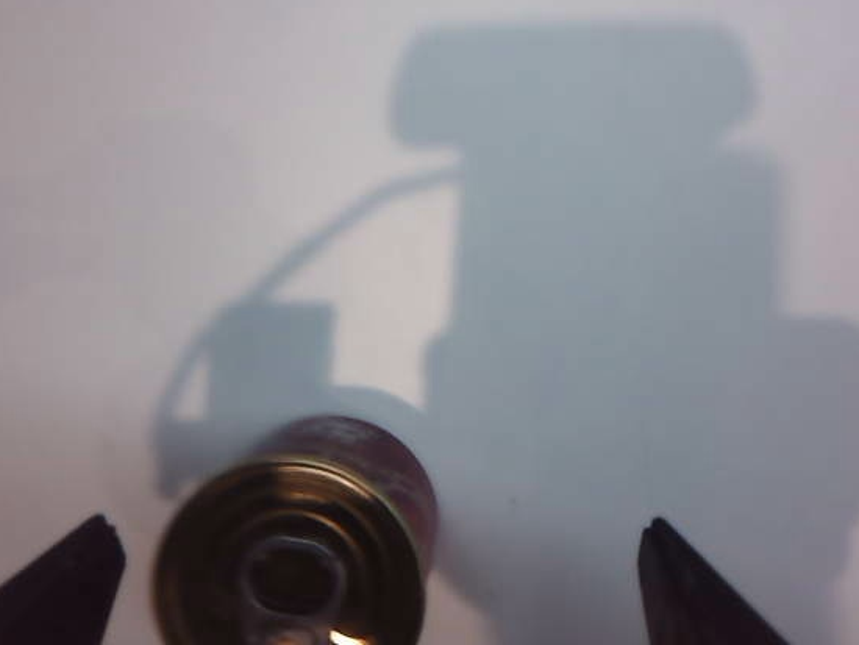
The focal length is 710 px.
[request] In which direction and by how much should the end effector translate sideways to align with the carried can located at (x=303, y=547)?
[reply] left: 2.0cm
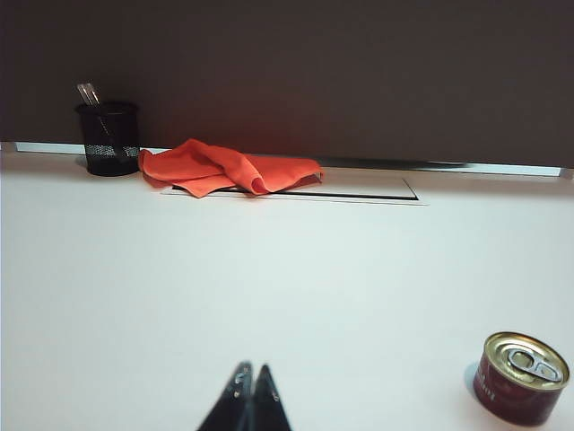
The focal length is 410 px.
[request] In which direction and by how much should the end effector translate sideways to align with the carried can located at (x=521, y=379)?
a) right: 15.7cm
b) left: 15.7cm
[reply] a
